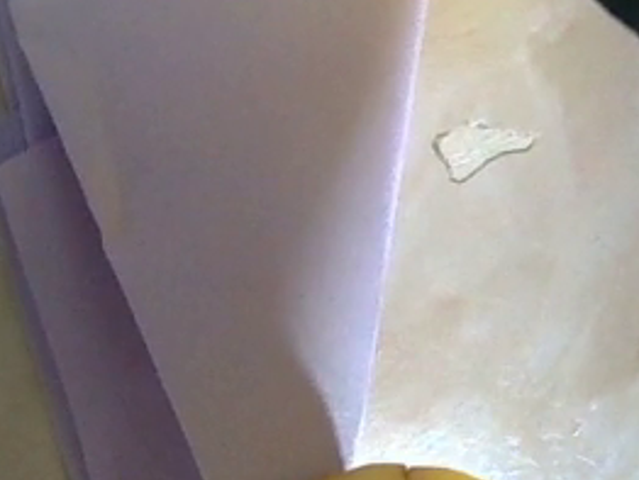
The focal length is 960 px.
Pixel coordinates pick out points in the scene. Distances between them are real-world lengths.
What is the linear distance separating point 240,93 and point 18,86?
0.020 m

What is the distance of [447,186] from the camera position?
0.354ft

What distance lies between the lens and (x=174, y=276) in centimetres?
8.7

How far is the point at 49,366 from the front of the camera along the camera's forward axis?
0.278 feet

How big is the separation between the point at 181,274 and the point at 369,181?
2.3 centimetres

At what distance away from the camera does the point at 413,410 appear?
120 millimetres

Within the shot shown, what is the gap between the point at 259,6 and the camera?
83 mm

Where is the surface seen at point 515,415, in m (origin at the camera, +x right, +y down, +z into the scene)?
(0.028, 0.025, 0.136)

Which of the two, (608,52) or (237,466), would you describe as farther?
(608,52)

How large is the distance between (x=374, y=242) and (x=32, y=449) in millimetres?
39

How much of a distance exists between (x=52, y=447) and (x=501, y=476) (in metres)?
0.073

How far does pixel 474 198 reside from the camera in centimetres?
11.2

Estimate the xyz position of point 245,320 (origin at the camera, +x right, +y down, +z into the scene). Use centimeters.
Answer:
(-0.7, 0.8, 9.3)

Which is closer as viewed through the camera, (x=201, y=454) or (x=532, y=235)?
(x=201, y=454)

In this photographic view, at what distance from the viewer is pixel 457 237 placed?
113mm

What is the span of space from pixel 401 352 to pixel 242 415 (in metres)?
0.026

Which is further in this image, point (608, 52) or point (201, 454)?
point (608, 52)

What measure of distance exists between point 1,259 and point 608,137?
0.263 feet

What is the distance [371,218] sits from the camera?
0.330 feet

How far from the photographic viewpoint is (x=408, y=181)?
10.4 cm

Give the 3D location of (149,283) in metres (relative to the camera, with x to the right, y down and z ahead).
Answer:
(-0.015, 0.004, 0.086)
